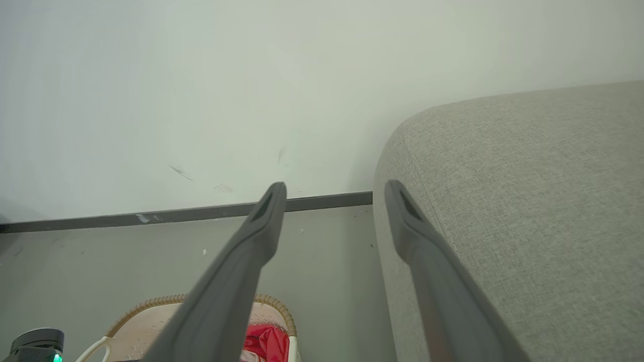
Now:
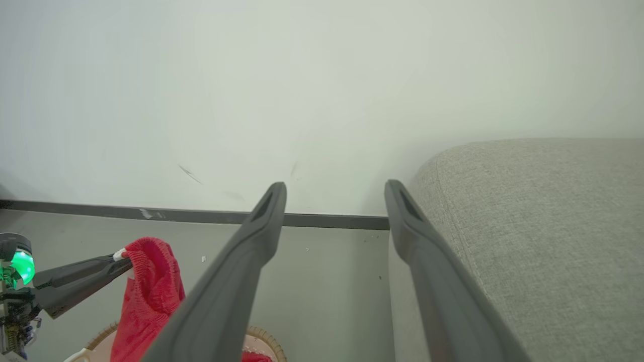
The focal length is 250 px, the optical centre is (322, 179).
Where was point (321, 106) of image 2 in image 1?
[298, 92]
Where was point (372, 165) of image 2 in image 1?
[352, 143]
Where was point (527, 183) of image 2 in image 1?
[476, 130]
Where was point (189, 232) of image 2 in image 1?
[188, 230]
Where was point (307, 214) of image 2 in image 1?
[298, 199]
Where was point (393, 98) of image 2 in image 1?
[363, 77]
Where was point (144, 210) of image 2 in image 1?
[140, 215]
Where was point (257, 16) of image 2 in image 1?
[229, 14]
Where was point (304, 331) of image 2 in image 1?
[308, 301]
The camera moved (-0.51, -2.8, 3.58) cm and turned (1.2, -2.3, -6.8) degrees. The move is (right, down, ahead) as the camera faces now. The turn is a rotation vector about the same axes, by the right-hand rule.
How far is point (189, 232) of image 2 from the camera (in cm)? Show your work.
Match in image 1: (188, 230)
Lens distortion: small
Without the rotation = (188, 230) rotated by (-1.2, 2.3, 6.8) degrees = (195, 219)
Disparity in y = 219 - 232 = -13 px
Pixels from centre = 219 - 179 = 40 px
Depth = (focal length * move down - pixels from centre * move ahead) / disparity = (250 * (-2.8) - 40 * 3.58) / (-13) = (-700 - 143.2) / (-13) = -843.2 / (-13) = 64.9 cm
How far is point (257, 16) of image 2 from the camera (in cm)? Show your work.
Match in image 1: (229, 14)
Lens distortion: small
Without the rotation = (229, 14) rotated by (-1.2, 2.3, 6.8) degrees = (261, 14)
Disparity in x = 261 - 257 = 4 px, too small to triangulate
Estimated depth: about 34.4 cm
